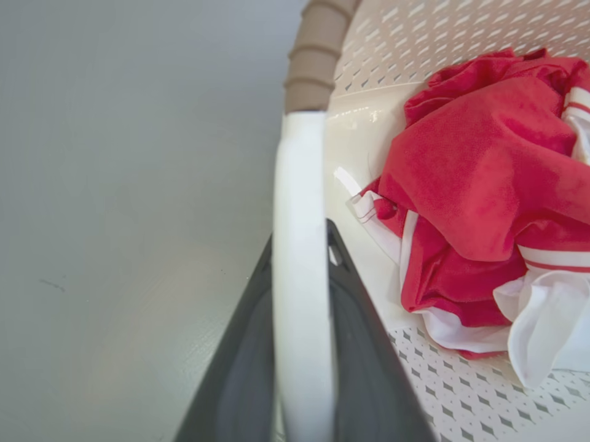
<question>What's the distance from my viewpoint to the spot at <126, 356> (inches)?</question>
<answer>8.8</answer>
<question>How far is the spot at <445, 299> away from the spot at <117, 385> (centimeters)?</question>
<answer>24.8</answer>
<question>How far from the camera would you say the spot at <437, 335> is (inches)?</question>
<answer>7.6</answer>
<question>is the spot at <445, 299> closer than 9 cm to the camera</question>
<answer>no</answer>
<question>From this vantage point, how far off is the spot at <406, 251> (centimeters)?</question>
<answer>19.2</answer>
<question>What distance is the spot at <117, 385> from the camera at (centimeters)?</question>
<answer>22.5</answer>
